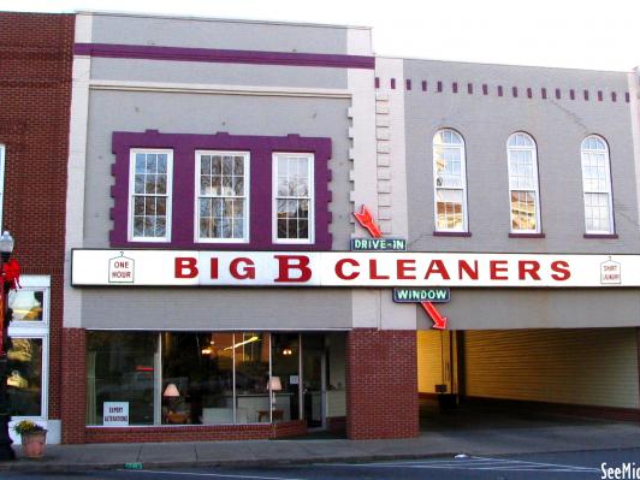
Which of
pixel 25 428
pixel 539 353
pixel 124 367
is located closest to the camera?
pixel 25 428

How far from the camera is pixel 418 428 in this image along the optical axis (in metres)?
20.8

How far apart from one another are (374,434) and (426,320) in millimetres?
3046

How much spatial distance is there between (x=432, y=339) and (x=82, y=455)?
1930cm

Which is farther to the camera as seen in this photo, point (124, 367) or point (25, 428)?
point (124, 367)

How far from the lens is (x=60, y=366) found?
1975 cm

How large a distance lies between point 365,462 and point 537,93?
11.0m

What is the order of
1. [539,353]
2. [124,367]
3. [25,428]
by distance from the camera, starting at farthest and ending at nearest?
[539,353]
[124,367]
[25,428]

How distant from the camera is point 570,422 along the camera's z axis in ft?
77.8

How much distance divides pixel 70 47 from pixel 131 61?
1489 millimetres

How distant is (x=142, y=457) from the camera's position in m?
17.5

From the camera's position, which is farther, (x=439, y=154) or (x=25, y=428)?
(x=439, y=154)

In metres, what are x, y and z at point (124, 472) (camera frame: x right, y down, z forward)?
(-3.69, 4.39, 16.17)

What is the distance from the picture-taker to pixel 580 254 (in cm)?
2190

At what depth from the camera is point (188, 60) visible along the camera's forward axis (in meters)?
21.1

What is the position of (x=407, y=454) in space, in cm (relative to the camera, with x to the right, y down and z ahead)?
(183, 449, 1787)

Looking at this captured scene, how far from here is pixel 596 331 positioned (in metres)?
24.2

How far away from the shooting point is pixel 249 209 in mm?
20680

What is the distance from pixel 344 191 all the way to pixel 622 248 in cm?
760

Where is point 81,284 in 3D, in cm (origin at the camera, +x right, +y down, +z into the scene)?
(-550, 102, 1971)

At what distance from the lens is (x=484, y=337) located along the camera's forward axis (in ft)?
98.9

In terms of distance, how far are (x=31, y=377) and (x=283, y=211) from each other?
277 inches
